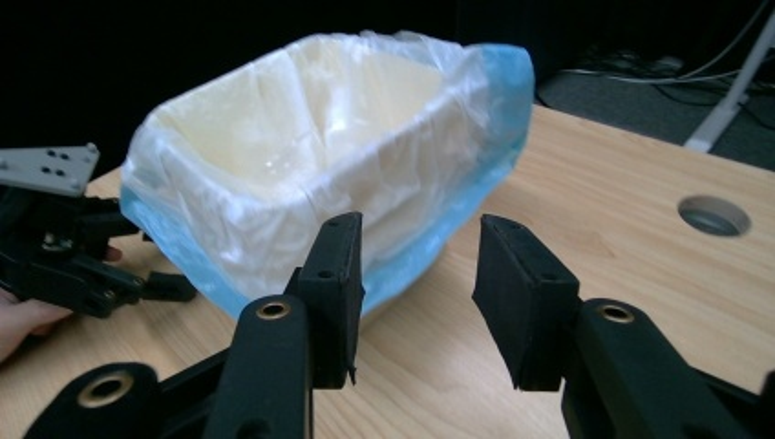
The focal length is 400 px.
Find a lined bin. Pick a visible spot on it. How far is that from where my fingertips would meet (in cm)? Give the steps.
Where the fingertips would meet: at (418, 242), depth ≈ 11.2 cm
Lined bin: at (313, 154), depth ≈ 33.4 cm
Ahead = object depth − fingertip depth = 33.4 − 11.2 = 22.2 cm
Right of the fingertips ≈ -7.0 cm
Down from the fingertips ≈ -6.1 cm
Total distance = √(ahead² + right² + down²) = √(22.2² + (-7.0)² + (-6.1)²) = 24.1 cm
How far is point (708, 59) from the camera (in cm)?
167.6
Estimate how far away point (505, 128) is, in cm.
23.6
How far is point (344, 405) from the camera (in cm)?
25.3
